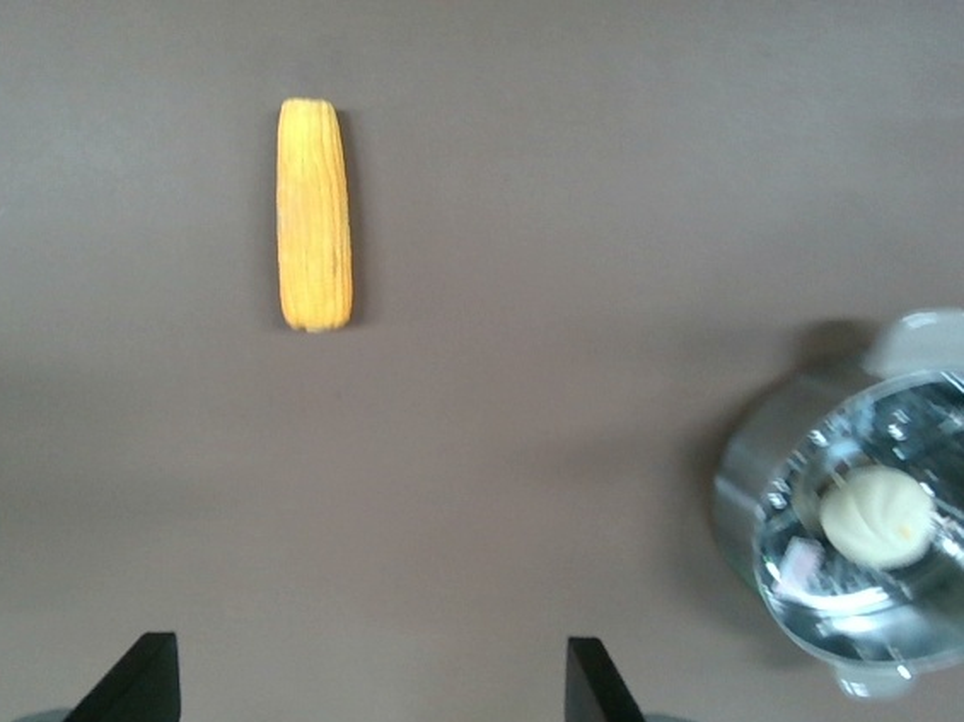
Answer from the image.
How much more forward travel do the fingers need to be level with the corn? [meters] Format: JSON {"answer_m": 0.303}
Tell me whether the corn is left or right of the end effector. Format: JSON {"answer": "left"}
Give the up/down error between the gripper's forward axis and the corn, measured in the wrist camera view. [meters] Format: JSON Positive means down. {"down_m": -0.165}
